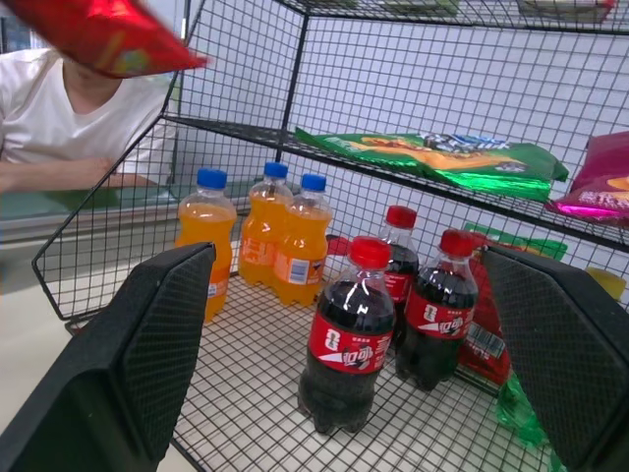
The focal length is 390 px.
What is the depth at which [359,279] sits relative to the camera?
0.294 meters

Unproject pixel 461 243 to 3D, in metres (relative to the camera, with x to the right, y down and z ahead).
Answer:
(0.132, 0.006, 0.343)

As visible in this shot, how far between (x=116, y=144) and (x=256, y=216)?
617mm

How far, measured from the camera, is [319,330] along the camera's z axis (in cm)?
29.6

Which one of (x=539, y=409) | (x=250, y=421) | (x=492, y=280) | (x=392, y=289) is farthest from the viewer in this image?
(x=392, y=289)

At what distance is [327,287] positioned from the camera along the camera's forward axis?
302mm

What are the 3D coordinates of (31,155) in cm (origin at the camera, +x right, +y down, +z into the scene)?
(-64.0, -18.4, 87.9)

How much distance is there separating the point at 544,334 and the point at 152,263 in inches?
3.08

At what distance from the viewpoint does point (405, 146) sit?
29.0 cm

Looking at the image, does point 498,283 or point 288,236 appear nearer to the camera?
point 498,283

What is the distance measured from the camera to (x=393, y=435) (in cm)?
32.9

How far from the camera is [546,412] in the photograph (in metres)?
0.074

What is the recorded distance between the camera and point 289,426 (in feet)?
1.025

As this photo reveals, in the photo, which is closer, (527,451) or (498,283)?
(498,283)

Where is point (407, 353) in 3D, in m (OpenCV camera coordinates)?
(0.095, 0.116, 0.383)

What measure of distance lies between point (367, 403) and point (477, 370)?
180mm

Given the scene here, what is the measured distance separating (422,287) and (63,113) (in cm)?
88.8

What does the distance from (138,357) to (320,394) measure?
26.1 cm

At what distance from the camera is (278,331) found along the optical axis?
1.398 ft

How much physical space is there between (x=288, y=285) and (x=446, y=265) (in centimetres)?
19.3

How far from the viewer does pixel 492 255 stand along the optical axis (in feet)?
0.321

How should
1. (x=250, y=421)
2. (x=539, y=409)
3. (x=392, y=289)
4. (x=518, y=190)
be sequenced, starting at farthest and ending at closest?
(x=392, y=289)
(x=250, y=421)
(x=518, y=190)
(x=539, y=409)
